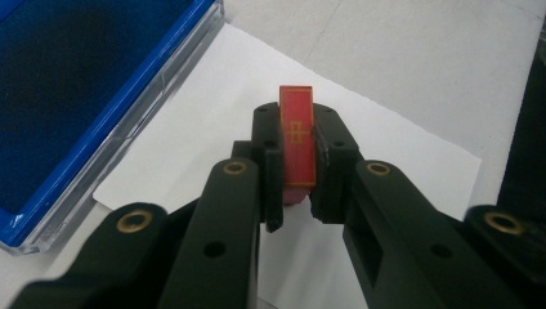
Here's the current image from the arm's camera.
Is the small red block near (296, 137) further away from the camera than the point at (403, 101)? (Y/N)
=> N
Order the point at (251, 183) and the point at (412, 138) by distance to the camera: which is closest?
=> the point at (251, 183)
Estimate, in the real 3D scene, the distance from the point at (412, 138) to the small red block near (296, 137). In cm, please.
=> 6.7 centimeters
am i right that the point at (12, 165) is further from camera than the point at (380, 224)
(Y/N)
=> Y
